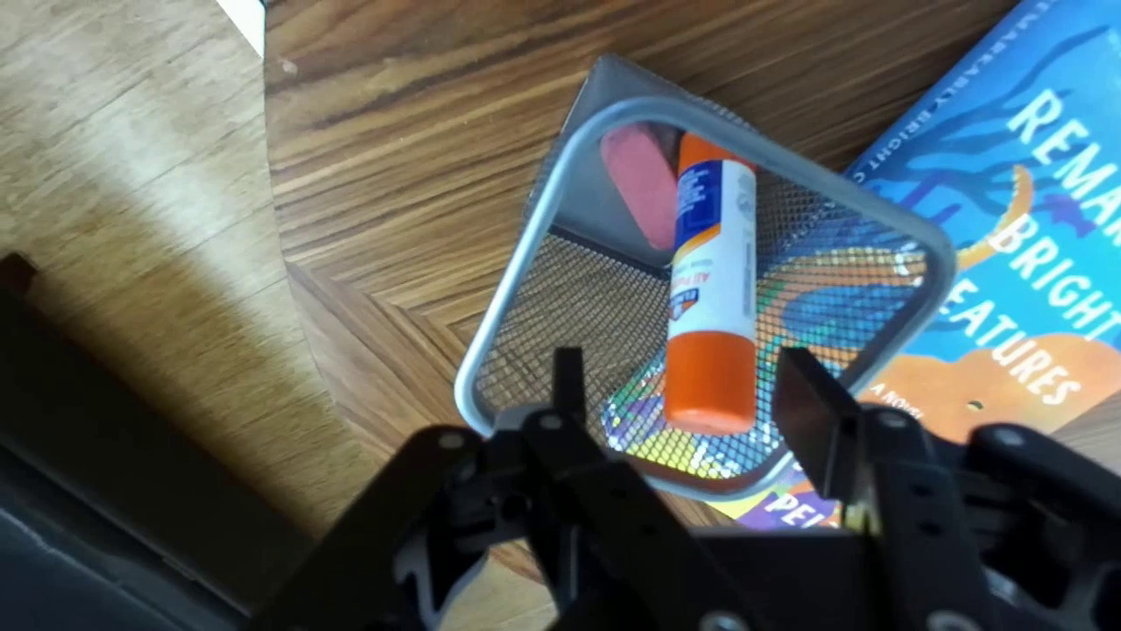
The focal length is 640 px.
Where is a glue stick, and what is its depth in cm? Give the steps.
Location: (710, 347)
Edges: (671, 282), (754, 285)
Span in pixels = sqrt((754 - 671)^2 + (285 - 282)^2) = 83 px
Actual span ≈ 2.6 cm
Distance from the camera = focal length * actual span / span in pixels = 640 * 2.6 / 83 = 20.0 cm
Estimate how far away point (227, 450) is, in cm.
153.4
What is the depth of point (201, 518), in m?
1.337
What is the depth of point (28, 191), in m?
1.190
